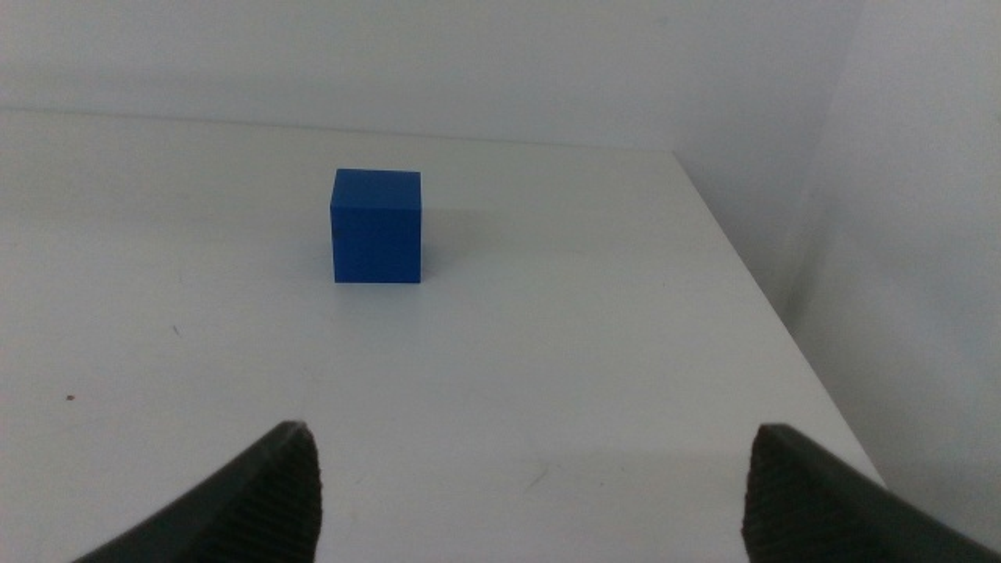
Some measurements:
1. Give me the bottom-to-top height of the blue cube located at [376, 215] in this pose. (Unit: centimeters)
5 centimeters
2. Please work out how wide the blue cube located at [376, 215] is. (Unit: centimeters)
5 centimeters
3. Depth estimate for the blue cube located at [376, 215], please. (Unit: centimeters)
41 centimeters
